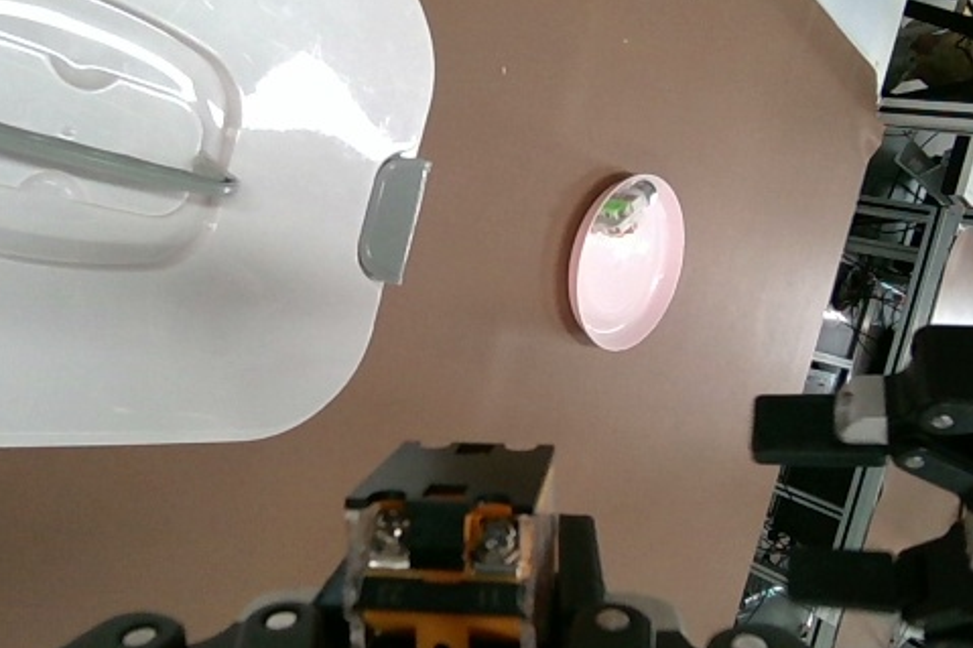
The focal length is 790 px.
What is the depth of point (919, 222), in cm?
180.7
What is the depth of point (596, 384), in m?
0.834
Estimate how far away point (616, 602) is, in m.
0.123
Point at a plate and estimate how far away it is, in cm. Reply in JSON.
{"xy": [626, 261], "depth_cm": 79.8}
